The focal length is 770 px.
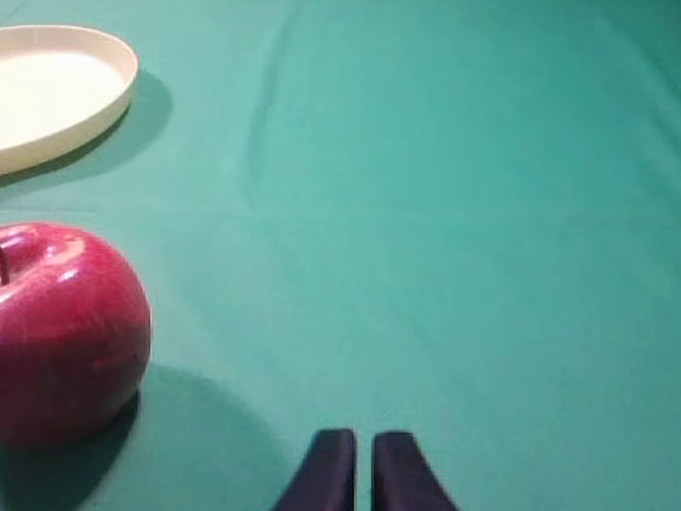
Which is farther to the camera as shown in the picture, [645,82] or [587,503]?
[645,82]

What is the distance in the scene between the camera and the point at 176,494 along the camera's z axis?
0.269m

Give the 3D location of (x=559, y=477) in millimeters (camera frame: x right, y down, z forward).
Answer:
(75, 76, 267)

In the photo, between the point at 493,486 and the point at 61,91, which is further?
the point at 61,91

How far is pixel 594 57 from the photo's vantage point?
53.7 centimetres

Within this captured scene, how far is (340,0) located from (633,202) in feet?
1.113

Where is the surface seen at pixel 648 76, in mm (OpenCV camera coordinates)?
(200, -116, 510)

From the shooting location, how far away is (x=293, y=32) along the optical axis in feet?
1.943

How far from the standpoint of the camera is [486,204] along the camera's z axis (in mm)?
401

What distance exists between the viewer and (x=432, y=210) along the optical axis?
0.398 m

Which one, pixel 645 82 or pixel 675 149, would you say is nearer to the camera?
pixel 675 149

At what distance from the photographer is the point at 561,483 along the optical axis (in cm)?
26.5

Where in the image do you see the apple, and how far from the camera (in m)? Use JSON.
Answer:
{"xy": [24, 331], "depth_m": 0.245}

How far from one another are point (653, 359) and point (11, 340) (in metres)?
0.234

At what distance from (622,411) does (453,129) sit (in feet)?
0.734

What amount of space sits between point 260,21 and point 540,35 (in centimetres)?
21.2

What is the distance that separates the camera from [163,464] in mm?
279

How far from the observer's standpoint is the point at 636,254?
0.363 m
